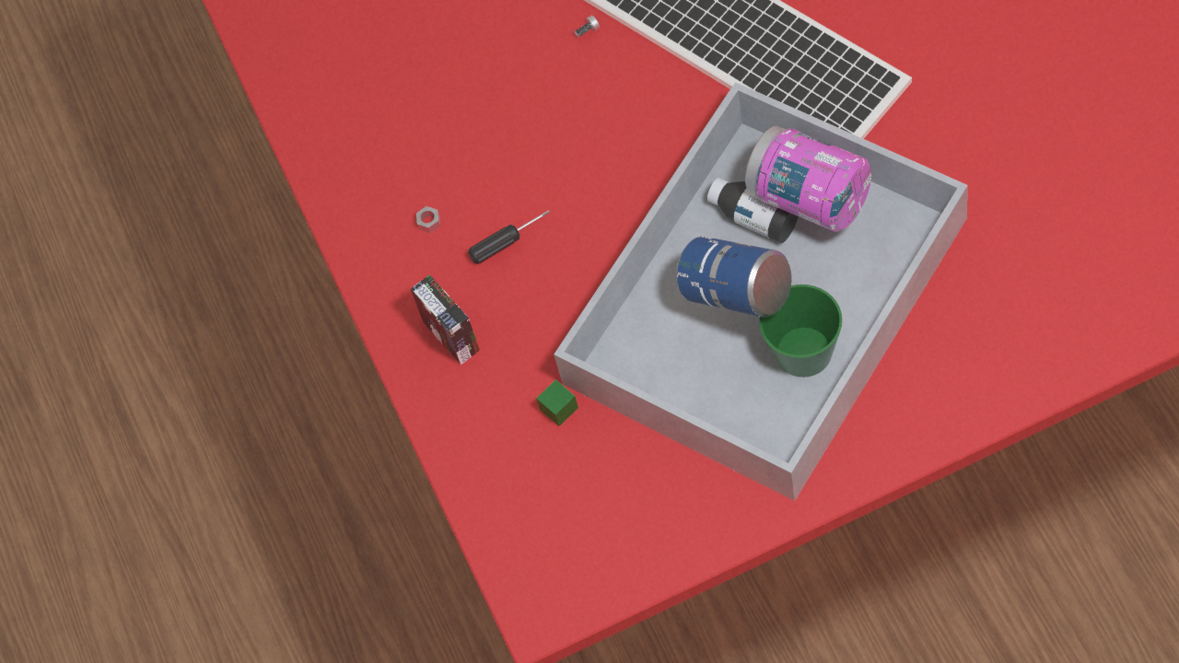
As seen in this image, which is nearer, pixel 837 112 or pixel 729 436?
pixel 729 436

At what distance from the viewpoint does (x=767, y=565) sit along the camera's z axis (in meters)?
3.51

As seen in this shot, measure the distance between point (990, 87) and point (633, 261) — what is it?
0.48 meters

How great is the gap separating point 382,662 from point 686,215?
0.93m

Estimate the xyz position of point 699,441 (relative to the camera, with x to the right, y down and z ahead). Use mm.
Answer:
(120, 120, 2756)

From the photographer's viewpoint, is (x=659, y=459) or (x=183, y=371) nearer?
(x=659, y=459)

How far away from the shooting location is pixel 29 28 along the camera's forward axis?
4095 mm

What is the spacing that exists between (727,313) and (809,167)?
0.20 meters

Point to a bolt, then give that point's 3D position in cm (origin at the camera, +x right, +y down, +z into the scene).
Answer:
(588,27), at (-0.2, -36.8, 305.2)

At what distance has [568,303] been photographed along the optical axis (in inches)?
113.92

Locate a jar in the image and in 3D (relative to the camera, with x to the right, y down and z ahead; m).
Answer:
(808,178), at (0.241, -0.169, 2.781)

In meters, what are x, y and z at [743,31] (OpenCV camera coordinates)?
(0.185, -0.359, 3.016)

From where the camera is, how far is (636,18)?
304.7 centimetres

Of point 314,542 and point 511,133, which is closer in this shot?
point 511,133

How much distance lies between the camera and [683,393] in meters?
2.82

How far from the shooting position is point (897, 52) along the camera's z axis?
2997 millimetres

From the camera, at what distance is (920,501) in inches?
138.85

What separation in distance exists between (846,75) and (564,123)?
0.34 metres

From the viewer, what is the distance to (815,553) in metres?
3.51
